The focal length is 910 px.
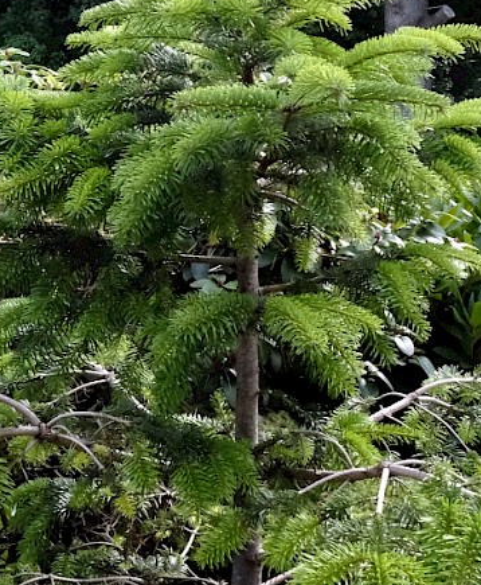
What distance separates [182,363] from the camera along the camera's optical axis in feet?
4.44

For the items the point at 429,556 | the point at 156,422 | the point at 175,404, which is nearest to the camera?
the point at 429,556

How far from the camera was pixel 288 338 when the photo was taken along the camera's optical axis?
1353 millimetres

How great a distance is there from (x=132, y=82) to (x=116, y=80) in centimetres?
4

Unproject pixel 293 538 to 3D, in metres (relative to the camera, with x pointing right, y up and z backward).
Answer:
(0.07, -0.33, -1.20)

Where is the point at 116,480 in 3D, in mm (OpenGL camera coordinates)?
(-239, -362, -1722)

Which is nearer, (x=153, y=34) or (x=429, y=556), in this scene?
(x=429, y=556)

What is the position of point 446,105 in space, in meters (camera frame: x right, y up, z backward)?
(0.32, 0.29, -1.48)

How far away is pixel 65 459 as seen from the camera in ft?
6.22

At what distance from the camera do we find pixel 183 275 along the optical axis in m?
3.07

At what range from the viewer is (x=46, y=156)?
1419mm

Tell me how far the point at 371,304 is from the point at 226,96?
0.54 m

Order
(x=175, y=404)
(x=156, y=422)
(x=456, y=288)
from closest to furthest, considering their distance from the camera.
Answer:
1. (x=175, y=404)
2. (x=156, y=422)
3. (x=456, y=288)

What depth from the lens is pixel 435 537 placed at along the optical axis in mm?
1066

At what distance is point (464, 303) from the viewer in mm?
3205

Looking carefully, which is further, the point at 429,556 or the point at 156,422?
the point at 156,422

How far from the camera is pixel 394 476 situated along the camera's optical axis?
5.04ft

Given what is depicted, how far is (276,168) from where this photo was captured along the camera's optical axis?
1541 millimetres

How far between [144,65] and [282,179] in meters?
0.28

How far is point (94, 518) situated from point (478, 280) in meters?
1.54

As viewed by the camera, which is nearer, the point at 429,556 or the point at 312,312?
the point at 429,556

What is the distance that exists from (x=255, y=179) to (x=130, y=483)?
1.69 feet

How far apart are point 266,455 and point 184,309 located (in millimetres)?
428
